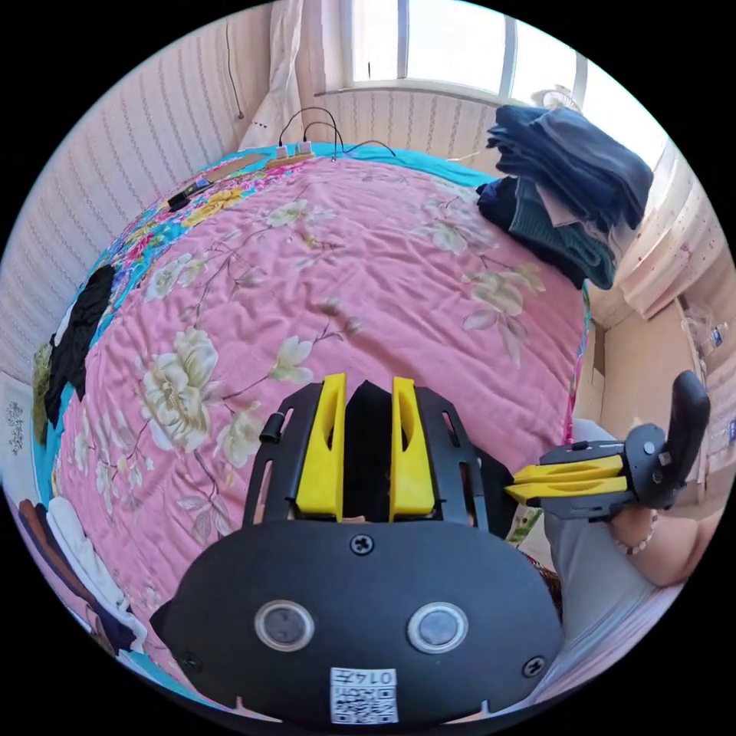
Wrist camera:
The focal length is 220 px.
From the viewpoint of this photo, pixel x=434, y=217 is 0.352 meters away.
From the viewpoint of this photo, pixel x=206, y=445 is 0.202 meters away.
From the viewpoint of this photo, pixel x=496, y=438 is 0.199 meters away.
